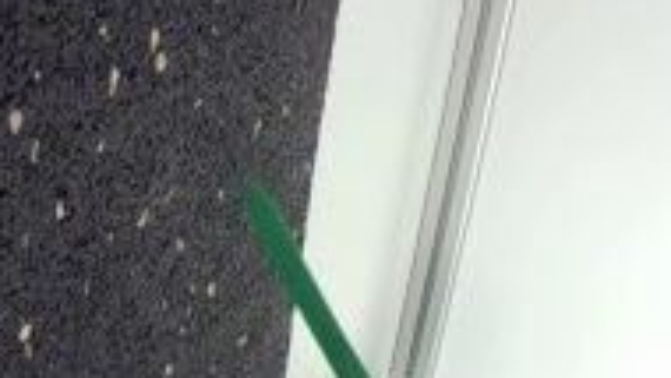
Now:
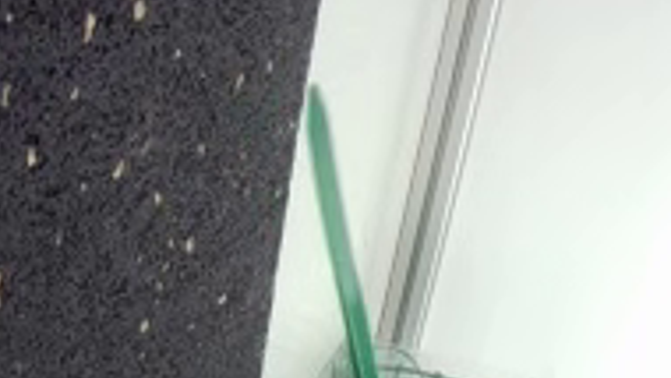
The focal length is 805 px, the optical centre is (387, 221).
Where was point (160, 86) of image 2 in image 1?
[182, 135]
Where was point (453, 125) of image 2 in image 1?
[463, 158]
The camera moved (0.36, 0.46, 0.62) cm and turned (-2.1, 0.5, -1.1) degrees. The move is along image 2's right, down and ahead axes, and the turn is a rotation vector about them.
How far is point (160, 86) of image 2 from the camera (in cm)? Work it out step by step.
Same point in image 1: (182, 135)
Lens distortion: too large to triangulate
Estimated depth: about 24.2 cm
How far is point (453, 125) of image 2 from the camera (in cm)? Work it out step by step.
Same point in image 1: (463, 158)
Lens distortion: small
Corrected for the turn = (463, 158) rotated by (2.1, -0.5, 1.1) degrees = (458, 130)
Disparity in x = 458 - 453 = 5 px, too small to triangulate
Estimated depth: about 72.3 cm
